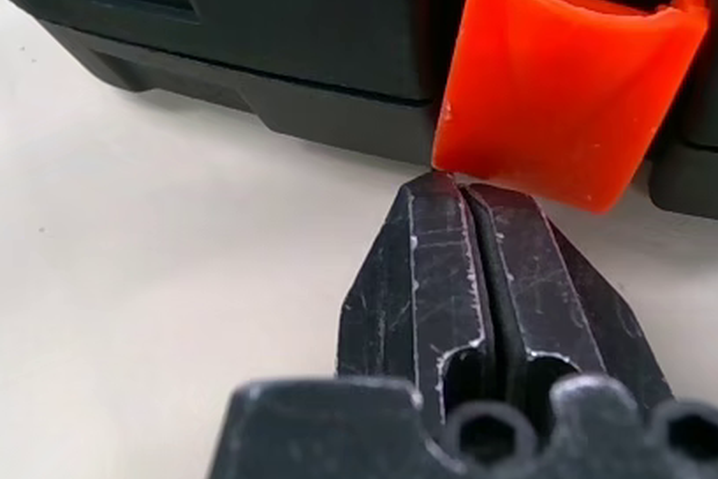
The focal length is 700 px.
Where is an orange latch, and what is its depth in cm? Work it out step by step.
Location: (569, 87)
Edges: (454, 44), (673, 104)
Size in pixels = √((673 − 454)² + (104 − 44)²) = 227 px
True size ≈ 2.6 cm
Distance = focal length × true size / size in pixels = 700 × 2.6 / 227 = 8.0 cm
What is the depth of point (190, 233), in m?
0.134
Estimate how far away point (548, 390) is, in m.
0.062
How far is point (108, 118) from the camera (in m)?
0.153
